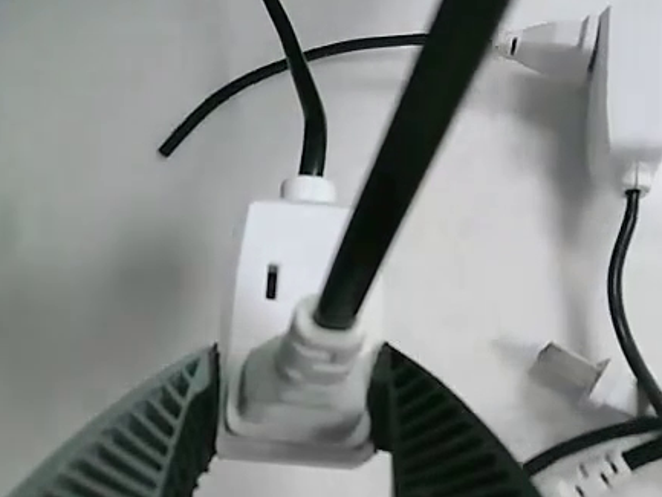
- the camera and the spot at pixel <652, 424> more than 20 inches apart?
A: No
B: Yes
- A
- Is it the case that the spot at pixel <500, 493> is closer to the camera than the spot at pixel <597, 430>?
A: Yes
B: No
- A
- Camera-wise, the spot at pixel <483, 155> or the spot at pixel <152, 48>, which is closer?
A: the spot at pixel <483, 155>
B: the spot at pixel <152, 48>
- A
